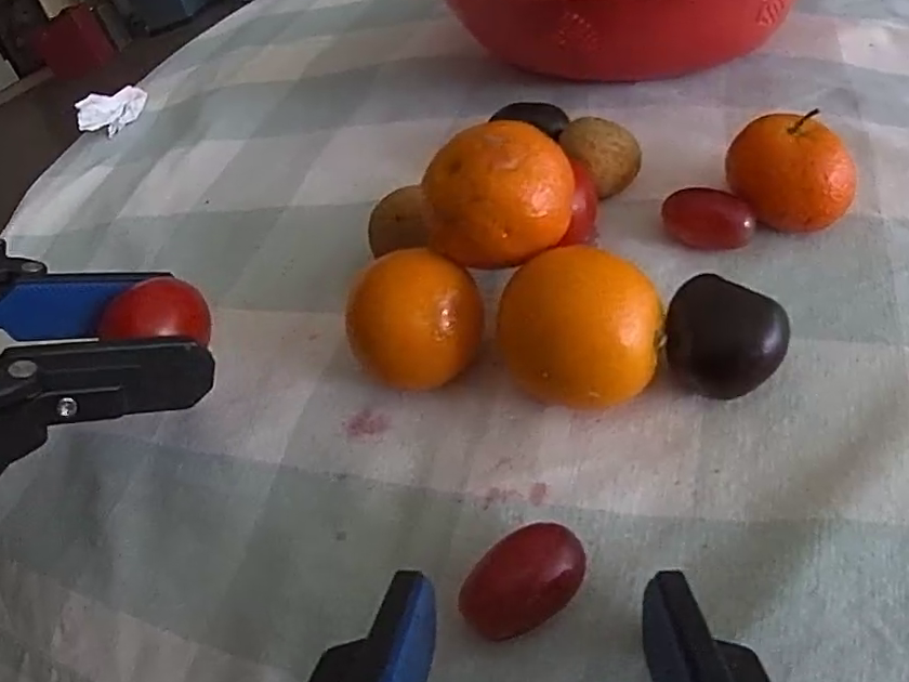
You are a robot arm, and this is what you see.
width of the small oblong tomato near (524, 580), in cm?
1.8 centimetres
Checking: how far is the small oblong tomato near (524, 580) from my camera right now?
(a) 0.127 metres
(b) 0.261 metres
a
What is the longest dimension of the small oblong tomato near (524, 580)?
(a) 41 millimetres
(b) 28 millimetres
b
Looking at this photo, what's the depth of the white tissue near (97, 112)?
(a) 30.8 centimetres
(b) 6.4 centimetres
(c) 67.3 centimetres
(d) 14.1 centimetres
a
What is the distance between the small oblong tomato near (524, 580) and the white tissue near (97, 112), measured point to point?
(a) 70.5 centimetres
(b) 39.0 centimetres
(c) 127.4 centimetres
b
